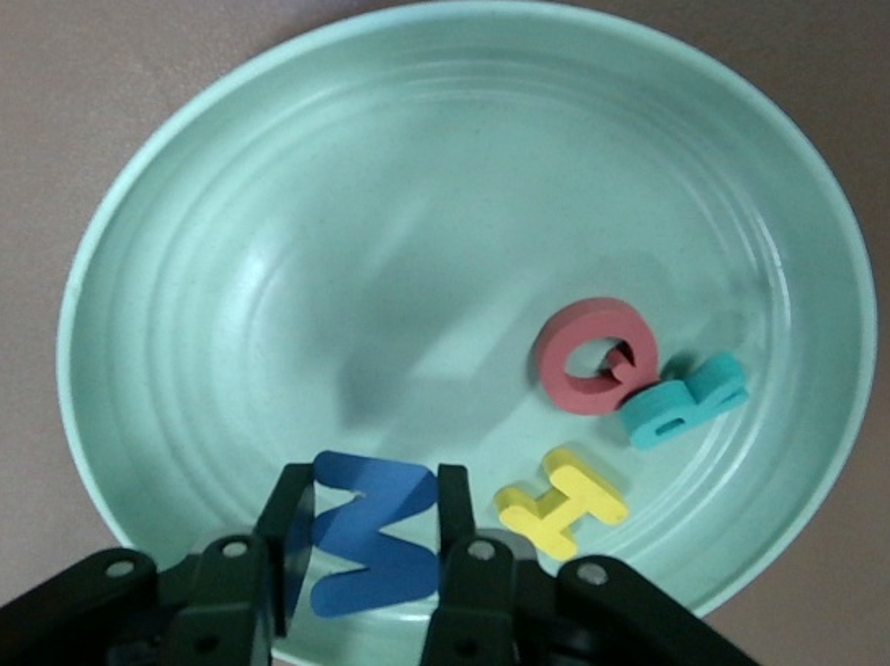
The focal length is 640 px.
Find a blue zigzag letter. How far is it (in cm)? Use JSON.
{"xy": [396, 490], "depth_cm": 14.9}
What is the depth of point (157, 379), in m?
0.172
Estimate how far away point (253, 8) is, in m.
0.143
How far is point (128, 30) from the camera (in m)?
0.144
